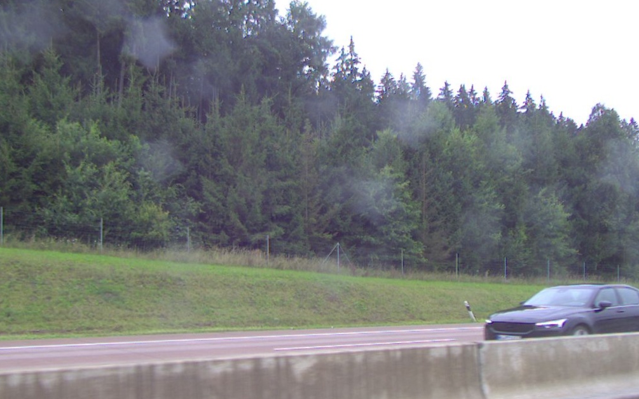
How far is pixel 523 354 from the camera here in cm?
676

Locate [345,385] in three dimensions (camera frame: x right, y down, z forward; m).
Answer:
(0.22, 1.51, 5.24)

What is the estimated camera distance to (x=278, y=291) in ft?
100

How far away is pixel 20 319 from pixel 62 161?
14.8m

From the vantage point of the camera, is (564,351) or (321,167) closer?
(564,351)

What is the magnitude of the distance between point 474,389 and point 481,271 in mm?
43716

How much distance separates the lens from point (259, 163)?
42.3m

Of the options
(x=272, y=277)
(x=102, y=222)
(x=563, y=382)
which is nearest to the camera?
(x=563, y=382)

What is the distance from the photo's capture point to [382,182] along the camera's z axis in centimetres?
4680

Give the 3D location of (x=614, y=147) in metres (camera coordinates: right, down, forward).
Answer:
(26.96, -4.37, 62.35)

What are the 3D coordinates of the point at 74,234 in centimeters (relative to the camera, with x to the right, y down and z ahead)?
(-1295, 174, 3185)

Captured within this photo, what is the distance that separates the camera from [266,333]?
59.3 feet

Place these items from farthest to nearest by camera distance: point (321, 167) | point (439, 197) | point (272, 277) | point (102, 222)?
point (439, 197), point (321, 167), point (102, 222), point (272, 277)

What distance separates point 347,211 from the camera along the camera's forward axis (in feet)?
151

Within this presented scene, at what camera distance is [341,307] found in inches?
1229

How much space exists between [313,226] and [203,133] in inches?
390

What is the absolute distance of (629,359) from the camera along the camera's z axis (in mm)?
7940

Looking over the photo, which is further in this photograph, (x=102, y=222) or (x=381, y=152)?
(x=381, y=152)

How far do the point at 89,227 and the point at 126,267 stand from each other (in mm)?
7544

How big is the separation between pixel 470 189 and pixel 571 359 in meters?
46.8

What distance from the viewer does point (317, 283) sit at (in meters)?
33.1

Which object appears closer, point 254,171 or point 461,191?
point 254,171

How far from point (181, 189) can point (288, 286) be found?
13.5 metres
